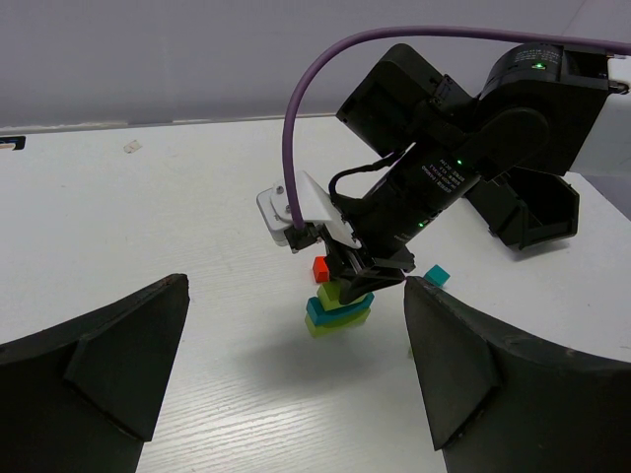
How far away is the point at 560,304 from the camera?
552mm

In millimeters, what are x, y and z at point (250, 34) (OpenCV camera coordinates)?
(-94, -340, 636)

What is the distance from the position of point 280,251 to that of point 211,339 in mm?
154

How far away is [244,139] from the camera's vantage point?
680 millimetres

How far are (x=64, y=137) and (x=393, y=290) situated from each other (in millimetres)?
571

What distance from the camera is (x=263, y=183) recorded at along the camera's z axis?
2.025ft

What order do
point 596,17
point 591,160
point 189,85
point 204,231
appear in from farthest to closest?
point 596,17
point 189,85
point 204,231
point 591,160

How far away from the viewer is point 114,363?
0.312 feet

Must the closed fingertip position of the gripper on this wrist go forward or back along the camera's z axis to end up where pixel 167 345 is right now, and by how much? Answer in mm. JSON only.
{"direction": "back", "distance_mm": 21}

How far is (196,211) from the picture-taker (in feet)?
1.84

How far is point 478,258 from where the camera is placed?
0.59m

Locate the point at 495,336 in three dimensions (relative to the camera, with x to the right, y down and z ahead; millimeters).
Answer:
(41, 21, 84)

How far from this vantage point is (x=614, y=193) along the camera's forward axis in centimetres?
76.7

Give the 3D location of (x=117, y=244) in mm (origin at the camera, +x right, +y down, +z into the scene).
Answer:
(-249, 6, 505)

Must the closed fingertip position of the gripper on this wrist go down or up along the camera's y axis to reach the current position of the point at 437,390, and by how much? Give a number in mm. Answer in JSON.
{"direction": "down", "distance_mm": 26}

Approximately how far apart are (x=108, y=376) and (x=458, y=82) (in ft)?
3.08

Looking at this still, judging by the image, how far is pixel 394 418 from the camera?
1.375ft

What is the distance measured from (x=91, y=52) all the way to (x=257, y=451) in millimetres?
608

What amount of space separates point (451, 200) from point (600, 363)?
0.25 meters

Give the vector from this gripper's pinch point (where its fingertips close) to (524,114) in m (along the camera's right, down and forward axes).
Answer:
(0.133, -0.091, 0.078)

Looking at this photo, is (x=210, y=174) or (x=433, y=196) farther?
(x=210, y=174)

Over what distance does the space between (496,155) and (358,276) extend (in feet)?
0.47

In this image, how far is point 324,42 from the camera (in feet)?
2.25

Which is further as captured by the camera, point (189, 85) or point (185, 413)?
point (189, 85)

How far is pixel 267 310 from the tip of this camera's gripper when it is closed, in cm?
33.8

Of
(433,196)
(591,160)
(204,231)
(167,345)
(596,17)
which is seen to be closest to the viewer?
(167,345)

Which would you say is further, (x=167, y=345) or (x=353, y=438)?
(x=353, y=438)
